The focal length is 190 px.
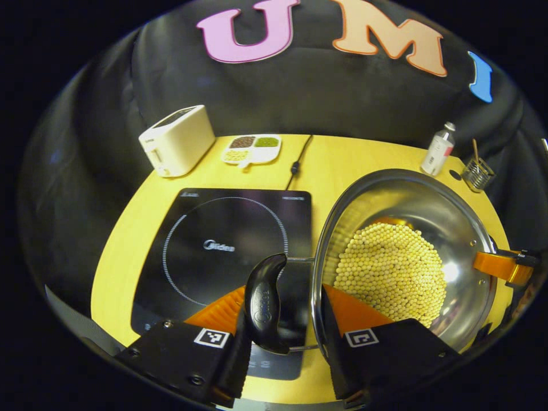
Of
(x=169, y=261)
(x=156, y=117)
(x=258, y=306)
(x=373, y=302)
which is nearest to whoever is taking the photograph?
(x=258, y=306)

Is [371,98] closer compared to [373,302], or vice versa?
[373,302]

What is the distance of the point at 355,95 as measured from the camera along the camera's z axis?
0.376m

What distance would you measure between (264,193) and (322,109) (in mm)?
356

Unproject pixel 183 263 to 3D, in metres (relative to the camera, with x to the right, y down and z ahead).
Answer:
(-0.134, 0.094, 0.232)

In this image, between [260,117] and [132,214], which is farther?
[260,117]

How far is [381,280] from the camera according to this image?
0.160 metres

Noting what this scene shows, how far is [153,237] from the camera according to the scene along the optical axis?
1.067 ft

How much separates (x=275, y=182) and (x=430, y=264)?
0.342 meters

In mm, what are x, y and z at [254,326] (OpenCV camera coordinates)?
(-13, 79, 83)

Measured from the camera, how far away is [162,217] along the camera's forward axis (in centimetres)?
36.0

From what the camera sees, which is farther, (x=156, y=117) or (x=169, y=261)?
(x=156, y=117)

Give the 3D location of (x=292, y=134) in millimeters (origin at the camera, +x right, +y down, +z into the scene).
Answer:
(55, -258, 541)

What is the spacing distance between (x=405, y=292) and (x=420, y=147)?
0.576 meters

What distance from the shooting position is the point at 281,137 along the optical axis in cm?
53.0

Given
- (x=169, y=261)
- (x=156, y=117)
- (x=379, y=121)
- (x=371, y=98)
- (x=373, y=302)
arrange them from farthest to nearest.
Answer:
(x=156, y=117) → (x=379, y=121) → (x=371, y=98) → (x=169, y=261) → (x=373, y=302)

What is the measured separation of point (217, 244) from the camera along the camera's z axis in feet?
0.817

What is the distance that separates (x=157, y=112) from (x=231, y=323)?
0.736 meters

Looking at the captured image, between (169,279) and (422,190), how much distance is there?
14.50 inches

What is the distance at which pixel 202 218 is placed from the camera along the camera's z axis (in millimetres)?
285

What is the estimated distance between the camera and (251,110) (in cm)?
49.2

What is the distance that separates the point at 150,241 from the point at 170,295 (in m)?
0.175

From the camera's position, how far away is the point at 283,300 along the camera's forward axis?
0.610 ft
